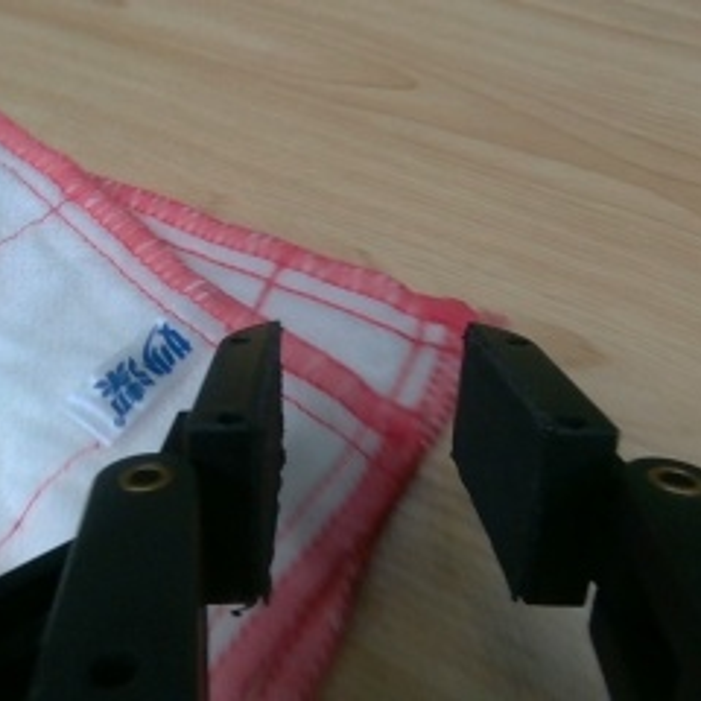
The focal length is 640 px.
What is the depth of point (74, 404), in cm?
12.4
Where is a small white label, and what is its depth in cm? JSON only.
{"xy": [118, 392], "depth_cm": 11.8}
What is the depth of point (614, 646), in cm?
6.7
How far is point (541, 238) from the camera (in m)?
0.145
